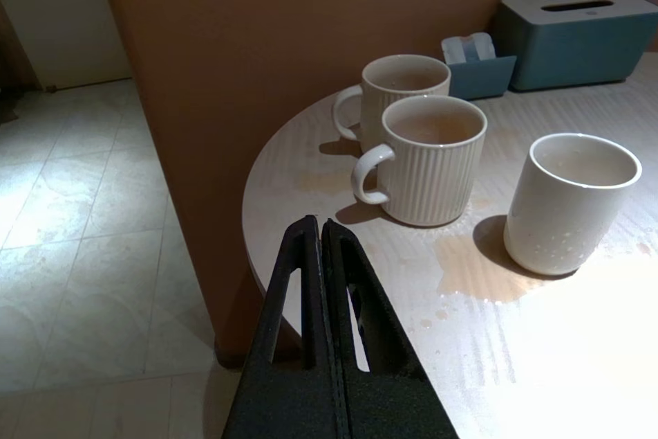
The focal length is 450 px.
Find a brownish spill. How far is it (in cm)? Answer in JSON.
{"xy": [469, 273], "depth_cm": 40.2}
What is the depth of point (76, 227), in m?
1.547
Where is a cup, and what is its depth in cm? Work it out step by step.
Location: (569, 201)
Opposite edges: (522, 267), (600, 137)
Size in the image = √((600 − 522)² + (267 − 137)²) = 152 px
Real size ≈ 12.1 cm
Distance = focal length × real size / size in the image = 450 × 12.1 / 152 = 35.8 cm
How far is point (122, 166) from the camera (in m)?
1.760
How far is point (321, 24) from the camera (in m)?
0.637
